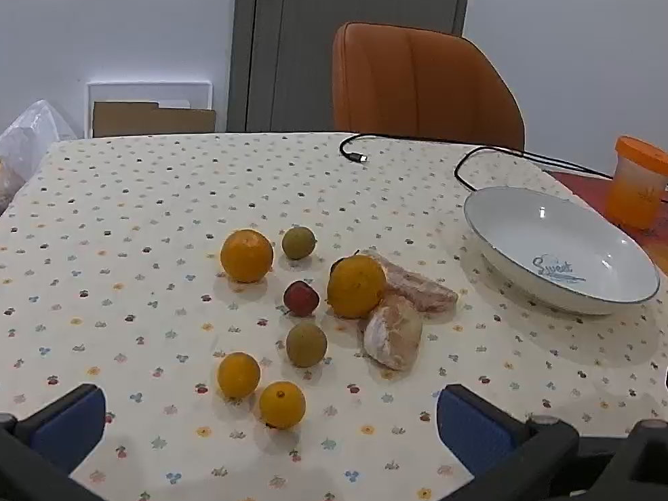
Camera depth of the dark red fruit at (300, 297) relative to the orange-lidded jar at (646, 169): closer.
With the white plate at (552, 246) as reference, camera depth of the brownish-green round fruit at (307, 344): closer.
In this photo, the way the white plate at (552, 246) must go, left or right, to reach the dark red fruit at (300, 297) is left.
In order to be centred horizontally, the orange-lidded jar at (646, 169) would have to be shifted to the left.
The vertical direction in the picture that takes the brownish-green round fruit at (307, 344) to the white plate at (552, 246) is up.
Since the white plate at (552, 246) won't move, the brownish-green round fruit at (307, 344) must go to the right in the image to meet it.
